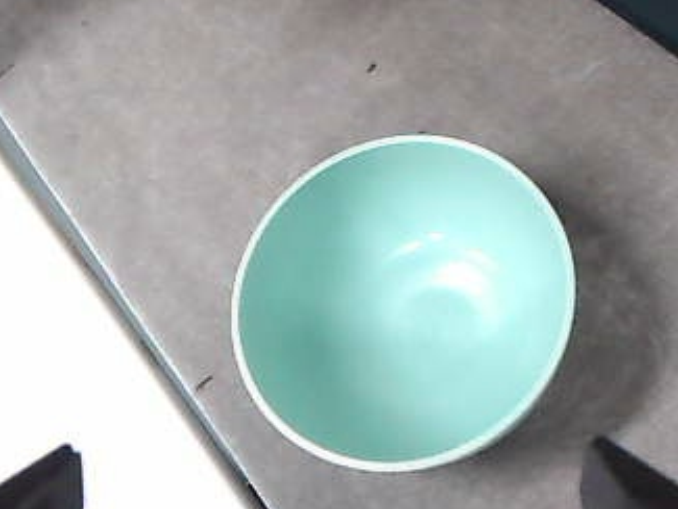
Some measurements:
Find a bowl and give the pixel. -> x=403, y=311
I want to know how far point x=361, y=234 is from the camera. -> About 37.4cm
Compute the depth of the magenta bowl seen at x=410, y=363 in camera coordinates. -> No magenta bowl in view
